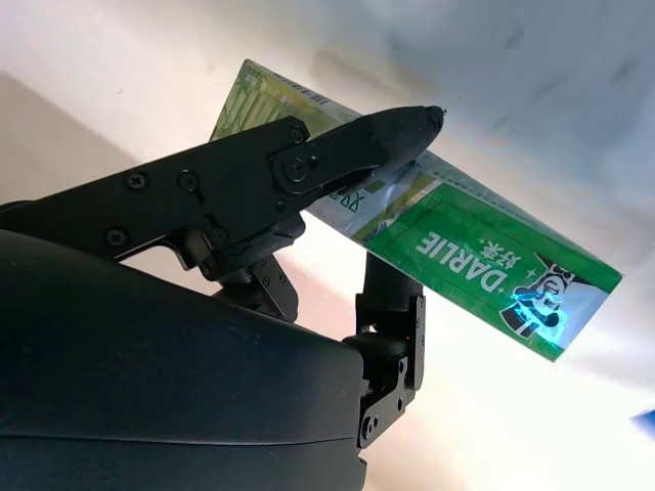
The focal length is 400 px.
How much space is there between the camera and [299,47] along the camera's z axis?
17.4 cm

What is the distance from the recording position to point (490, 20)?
0.123 meters

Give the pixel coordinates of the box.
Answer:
(480, 267)

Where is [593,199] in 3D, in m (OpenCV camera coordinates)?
(0.098, -0.018, 0.153)

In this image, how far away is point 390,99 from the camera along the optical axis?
16.9cm

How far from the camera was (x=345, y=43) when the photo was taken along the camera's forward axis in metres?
0.159

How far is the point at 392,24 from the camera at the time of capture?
0.464 feet

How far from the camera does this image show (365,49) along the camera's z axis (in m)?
0.157

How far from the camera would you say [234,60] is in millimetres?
206

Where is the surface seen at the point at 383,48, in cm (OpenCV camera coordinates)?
(1.8, -7.5, 15.2)

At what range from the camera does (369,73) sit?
6.49 inches
